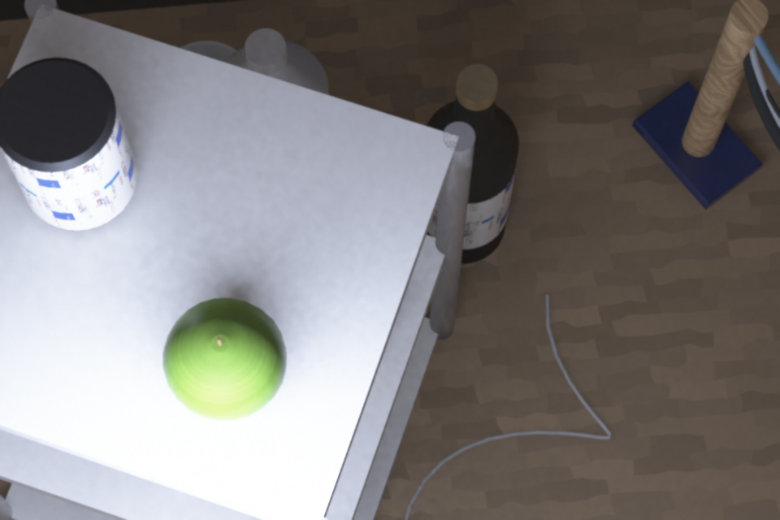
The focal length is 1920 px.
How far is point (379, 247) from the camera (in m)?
1.23
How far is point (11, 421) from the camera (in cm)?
119.1
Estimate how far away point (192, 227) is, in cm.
123.2
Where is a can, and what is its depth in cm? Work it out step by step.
Position in the image: (67, 143)
Edges: (8, 163), (123, 125)
Size in pixels = √((123 − 8)² + (163 − 125)²) = 121 px
Real size ≈ 7.2 cm
Depth = focal length × real size ÷ size in pixels = 1920 × 7.2 ÷ 121 = 114.2 cm
